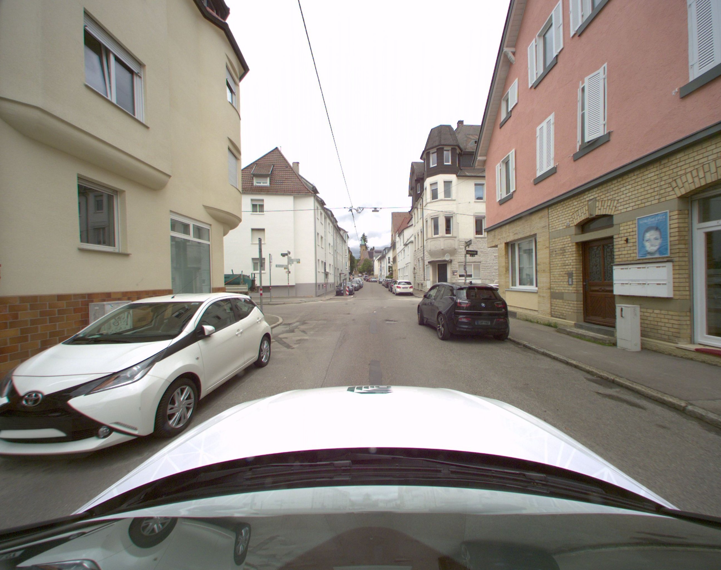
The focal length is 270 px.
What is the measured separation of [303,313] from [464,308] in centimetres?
915

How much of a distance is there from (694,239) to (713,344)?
2778 millimetres

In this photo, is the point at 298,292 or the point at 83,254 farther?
the point at 298,292

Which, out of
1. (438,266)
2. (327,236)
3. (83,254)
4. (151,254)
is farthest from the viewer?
(327,236)

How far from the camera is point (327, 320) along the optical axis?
1142 cm

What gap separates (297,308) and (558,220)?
13.4m

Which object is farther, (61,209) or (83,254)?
(83,254)

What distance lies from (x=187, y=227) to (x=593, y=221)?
12541 millimetres

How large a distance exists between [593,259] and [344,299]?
55.7 feet

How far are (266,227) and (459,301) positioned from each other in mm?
22868

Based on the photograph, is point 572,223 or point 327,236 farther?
point 327,236

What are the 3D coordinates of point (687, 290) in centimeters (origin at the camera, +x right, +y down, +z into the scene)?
(605, 13, 507)

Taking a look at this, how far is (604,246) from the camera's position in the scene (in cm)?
689

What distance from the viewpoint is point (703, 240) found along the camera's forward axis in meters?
4.93

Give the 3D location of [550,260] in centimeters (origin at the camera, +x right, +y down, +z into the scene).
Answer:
(593, -74, 867)

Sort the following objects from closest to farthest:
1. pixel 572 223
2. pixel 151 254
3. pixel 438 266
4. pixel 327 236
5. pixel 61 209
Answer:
pixel 61 209, pixel 151 254, pixel 572 223, pixel 438 266, pixel 327 236

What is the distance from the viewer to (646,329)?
565cm

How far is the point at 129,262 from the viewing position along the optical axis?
6320 millimetres

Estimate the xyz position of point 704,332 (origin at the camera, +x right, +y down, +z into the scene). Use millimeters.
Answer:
(6285, 889, 4999)

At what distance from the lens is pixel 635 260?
5.86 metres

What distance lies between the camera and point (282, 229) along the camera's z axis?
1020 inches

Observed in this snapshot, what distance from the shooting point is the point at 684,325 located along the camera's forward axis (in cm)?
508

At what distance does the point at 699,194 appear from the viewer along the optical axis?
4.86m
